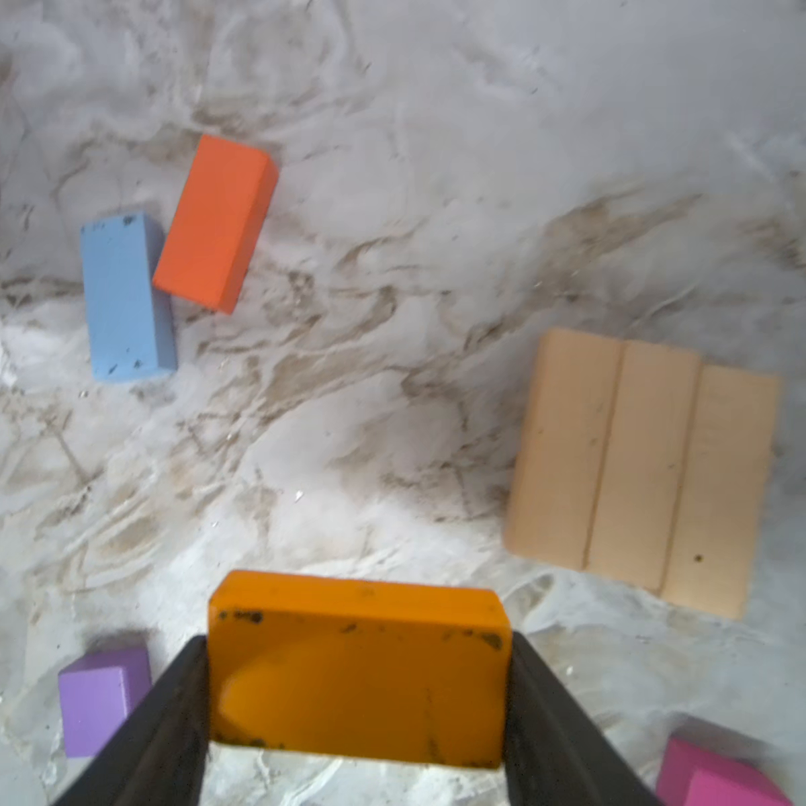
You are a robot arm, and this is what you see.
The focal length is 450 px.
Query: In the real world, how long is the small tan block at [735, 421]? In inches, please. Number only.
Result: 2.9
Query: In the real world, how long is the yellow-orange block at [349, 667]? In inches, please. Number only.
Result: 2.2
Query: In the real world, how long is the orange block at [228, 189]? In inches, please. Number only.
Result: 2.4
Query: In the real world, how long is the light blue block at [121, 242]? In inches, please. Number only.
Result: 2.5
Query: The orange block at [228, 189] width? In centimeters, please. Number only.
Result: 3.3
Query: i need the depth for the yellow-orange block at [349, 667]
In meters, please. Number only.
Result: 0.083
